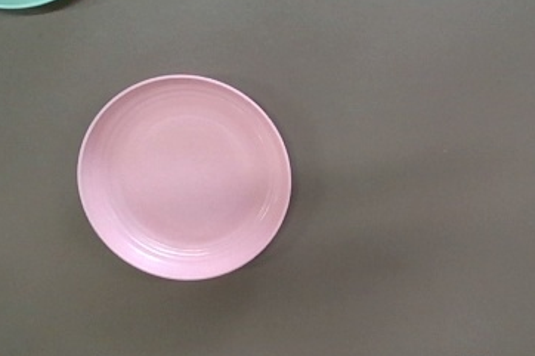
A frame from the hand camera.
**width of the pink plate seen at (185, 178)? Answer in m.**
Around 0.197 m, I'd say.

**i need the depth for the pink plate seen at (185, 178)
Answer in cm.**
Estimated at 56.1 cm.

